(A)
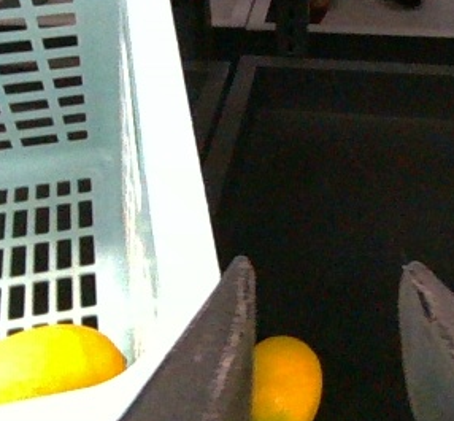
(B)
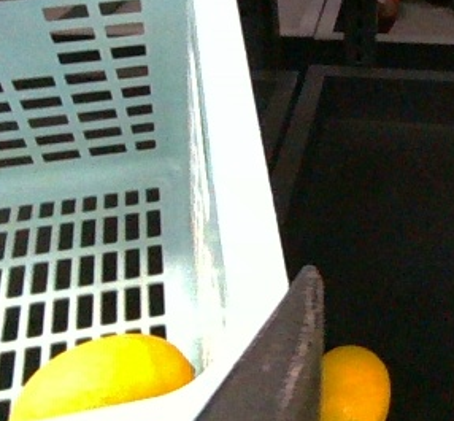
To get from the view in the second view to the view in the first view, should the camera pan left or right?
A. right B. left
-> A.
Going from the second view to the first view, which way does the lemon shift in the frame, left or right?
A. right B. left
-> B.
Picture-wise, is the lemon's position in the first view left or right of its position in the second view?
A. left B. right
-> A.
